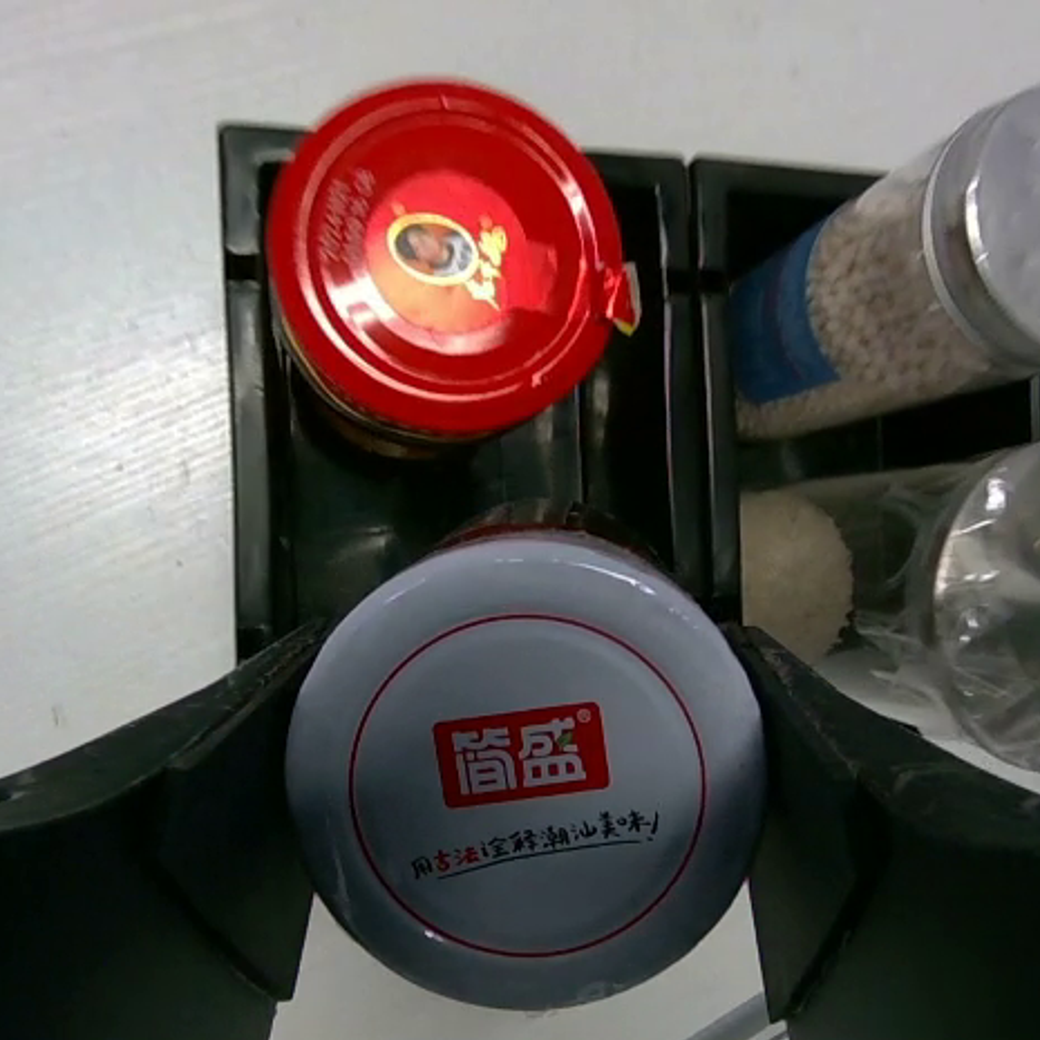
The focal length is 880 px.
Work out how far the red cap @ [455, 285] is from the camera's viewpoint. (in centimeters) 15.5
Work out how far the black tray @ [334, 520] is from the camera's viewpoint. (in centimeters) 28.5
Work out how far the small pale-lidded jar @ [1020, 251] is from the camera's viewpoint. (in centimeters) 17.3
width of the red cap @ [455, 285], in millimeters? 63
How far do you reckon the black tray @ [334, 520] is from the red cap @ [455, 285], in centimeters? 14.7
